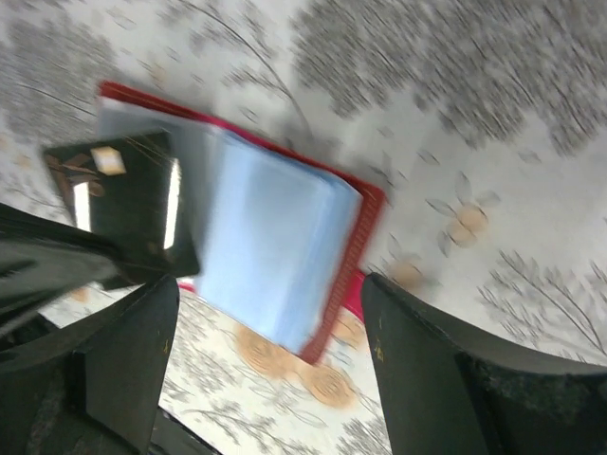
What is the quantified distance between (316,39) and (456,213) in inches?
3.46

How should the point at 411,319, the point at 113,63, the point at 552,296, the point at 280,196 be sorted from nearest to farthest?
the point at 411,319 < the point at 552,296 < the point at 280,196 < the point at 113,63

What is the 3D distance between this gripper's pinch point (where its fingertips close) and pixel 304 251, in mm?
40

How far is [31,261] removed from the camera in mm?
177

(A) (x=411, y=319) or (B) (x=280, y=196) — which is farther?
(B) (x=280, y=196)

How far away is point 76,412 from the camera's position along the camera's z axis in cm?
7.0

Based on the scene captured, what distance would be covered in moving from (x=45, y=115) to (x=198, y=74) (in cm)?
13.6

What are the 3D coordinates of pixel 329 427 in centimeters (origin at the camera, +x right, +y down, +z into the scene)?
(1.4, 11.3, 23.0)

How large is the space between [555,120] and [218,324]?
0.194m

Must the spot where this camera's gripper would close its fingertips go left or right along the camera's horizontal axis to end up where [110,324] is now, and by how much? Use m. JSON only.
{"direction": "left", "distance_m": 0.032}

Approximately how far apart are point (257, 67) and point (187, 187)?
75mm

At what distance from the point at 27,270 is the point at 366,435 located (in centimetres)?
18.9

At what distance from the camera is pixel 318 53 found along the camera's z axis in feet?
0.544

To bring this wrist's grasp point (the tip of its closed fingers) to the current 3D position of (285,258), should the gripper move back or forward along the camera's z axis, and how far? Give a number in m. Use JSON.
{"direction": "forward", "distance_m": 0.044}

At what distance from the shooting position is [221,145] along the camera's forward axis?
201 millimetres

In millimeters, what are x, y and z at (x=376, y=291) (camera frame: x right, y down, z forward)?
(22, 20, 131)

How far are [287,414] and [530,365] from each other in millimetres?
201

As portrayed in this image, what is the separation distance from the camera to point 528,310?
0.531 ft

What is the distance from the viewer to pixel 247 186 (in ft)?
0.635

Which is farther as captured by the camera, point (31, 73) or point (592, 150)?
point (31, 73)

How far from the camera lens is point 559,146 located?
0.462 feet

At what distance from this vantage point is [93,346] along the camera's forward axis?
0.079 m

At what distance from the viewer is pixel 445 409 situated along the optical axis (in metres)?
0.080

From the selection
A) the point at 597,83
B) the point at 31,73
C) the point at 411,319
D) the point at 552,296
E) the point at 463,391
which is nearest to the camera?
the point at 463,391

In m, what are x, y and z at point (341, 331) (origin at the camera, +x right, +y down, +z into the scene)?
(0.019, 0.051, 0.204)

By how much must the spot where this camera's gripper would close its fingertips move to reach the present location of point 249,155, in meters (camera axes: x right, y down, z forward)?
(-0.012, -0.053, 0.040)

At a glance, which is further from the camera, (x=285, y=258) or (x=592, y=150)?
(x=285, y=258)
